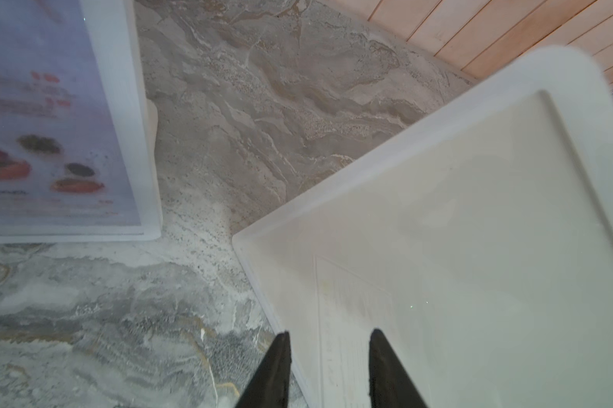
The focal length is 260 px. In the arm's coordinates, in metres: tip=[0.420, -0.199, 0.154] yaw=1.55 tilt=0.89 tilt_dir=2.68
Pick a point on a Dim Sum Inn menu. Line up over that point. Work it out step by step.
Dim Sum Inn menu: pixel (46, 174)
Spot straight below the gripper: (250, 310)
Offset right in the picture ≈ -0.110 m
Offset up in the picture ≈ 0.063 m
Picture right, in the arm's axes = (cos(yaw), sin(yaw)) = (cos(1.55), sin(1.55)) = (0.021, 1.000)
Picture up, in the arm's axes = (-sin(yaw), cos(yaw)) = (-1.000, 0.021)
Move = offset right * picture right + offset up * picture up = -0.110 * (0.021, 1.000) + 0.063 * (-1.000, 0.021) = (-0.065, -0.109) m
New position = tip + move = (0.420, -0.199) + (-0.065, -0.109) = (0.355, -0.308) m
Distance to move = sqrt((-0.065)^2 + (-0.109)^2) = 0.127 m
Lined up to begin with (within 0.02 m)? 0.127 >= 0.02, so no
